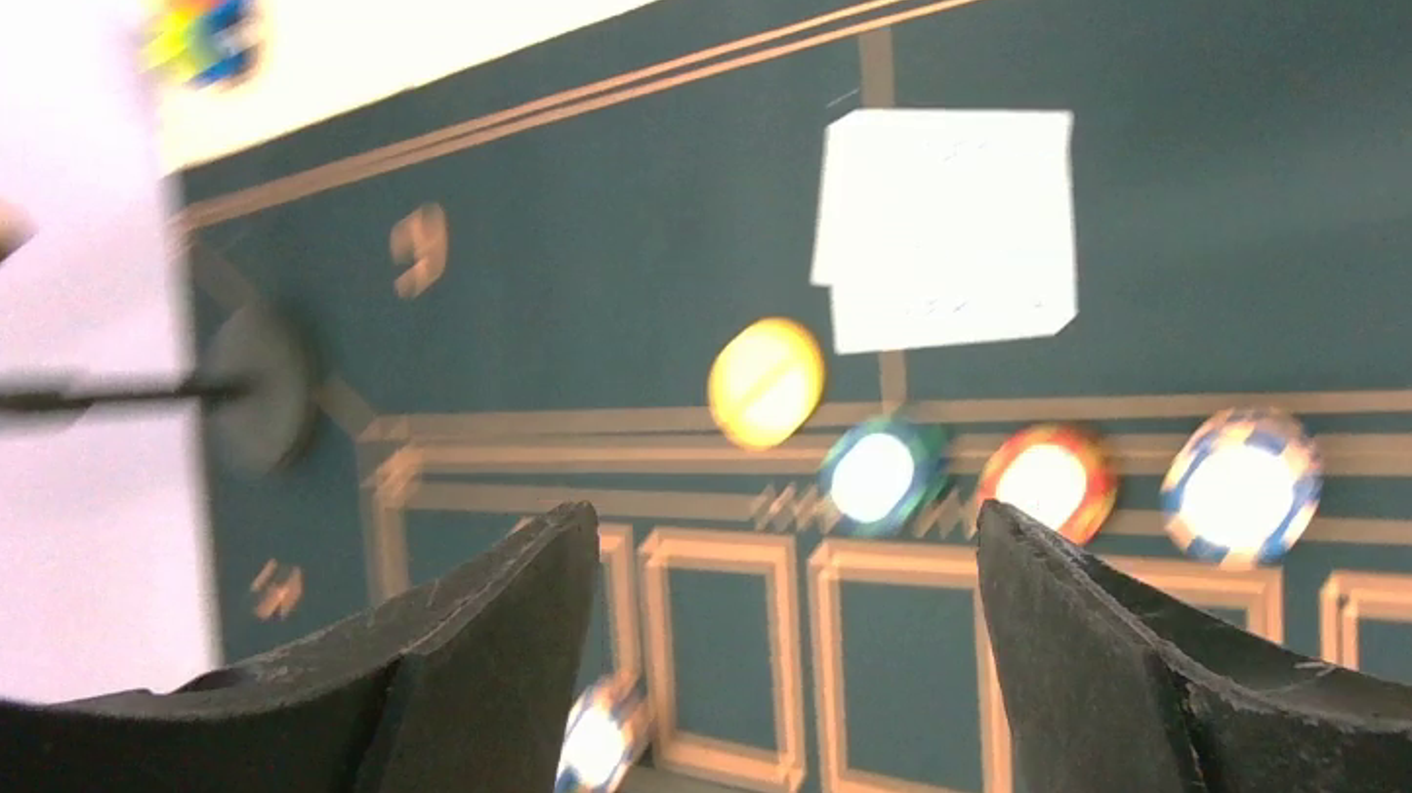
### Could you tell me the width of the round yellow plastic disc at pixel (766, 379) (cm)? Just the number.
5.8

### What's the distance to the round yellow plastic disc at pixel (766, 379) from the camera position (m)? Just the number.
0.359

